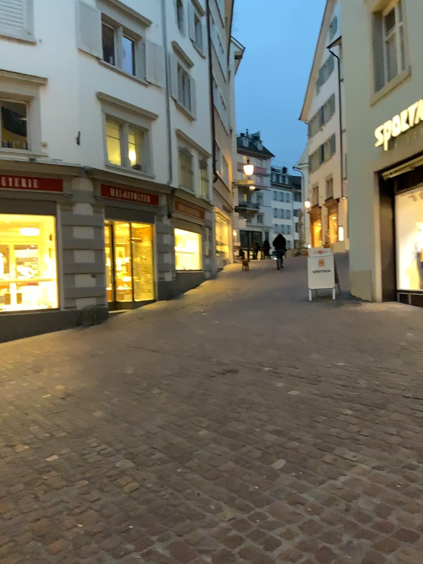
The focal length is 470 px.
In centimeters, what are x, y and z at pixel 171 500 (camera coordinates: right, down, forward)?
(-21, 119, 249)

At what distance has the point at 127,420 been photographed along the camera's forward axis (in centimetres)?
383

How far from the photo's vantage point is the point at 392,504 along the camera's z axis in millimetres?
2180

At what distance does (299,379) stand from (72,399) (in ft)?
7.42

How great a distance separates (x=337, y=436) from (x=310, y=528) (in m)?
0.98

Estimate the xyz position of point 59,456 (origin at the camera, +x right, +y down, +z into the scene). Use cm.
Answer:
(-106, 127, 329)

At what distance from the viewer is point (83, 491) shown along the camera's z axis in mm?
2732

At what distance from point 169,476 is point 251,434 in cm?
69

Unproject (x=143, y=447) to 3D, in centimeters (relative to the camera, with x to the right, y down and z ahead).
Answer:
(-47, 119, 324)

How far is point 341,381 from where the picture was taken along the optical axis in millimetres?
4066

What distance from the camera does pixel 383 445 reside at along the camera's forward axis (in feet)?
9.12

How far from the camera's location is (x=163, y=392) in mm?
4488

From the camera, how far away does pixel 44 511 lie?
2578 mm

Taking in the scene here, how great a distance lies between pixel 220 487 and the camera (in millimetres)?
2557

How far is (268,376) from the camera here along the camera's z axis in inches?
176
